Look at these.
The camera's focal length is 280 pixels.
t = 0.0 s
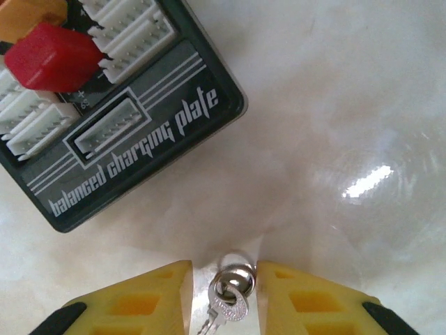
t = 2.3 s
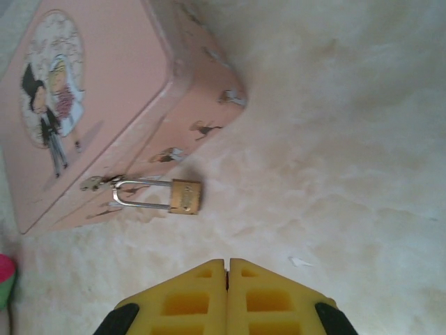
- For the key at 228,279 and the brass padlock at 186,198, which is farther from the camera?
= brass padlock
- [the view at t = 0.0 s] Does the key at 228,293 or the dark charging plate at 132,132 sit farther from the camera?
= key
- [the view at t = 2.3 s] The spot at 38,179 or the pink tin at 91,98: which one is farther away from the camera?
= spot at 38,179
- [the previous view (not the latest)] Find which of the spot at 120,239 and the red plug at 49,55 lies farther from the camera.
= spot at 120,239
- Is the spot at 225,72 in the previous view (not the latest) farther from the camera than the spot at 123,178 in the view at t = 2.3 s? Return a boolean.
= False
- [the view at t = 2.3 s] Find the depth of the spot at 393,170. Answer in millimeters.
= 168
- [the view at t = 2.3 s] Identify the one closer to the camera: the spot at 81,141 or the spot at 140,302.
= spot at 140,302
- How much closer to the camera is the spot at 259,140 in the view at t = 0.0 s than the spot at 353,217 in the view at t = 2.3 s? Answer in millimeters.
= 97
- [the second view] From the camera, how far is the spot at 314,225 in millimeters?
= 194
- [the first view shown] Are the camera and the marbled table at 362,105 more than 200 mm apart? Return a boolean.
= False
